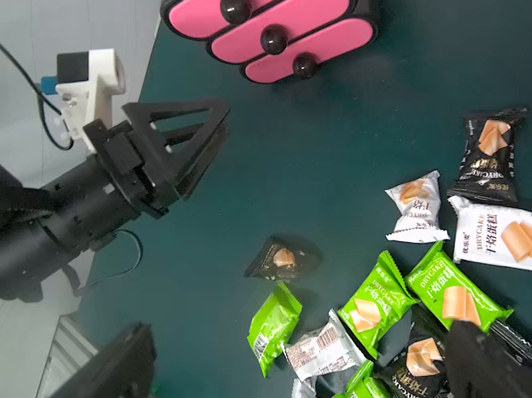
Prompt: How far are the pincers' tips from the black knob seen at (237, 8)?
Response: 12.6 inches

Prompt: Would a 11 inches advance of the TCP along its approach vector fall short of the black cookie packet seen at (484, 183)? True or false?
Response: False

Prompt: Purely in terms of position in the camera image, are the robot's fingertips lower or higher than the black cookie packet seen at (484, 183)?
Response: Lower

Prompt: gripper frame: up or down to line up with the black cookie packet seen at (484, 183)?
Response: Down

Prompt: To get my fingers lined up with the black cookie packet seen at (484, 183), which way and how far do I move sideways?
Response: 6.7 inches to the right

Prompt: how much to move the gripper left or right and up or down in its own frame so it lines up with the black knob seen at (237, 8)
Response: 2.2 inches to the left, 2.3 inches up

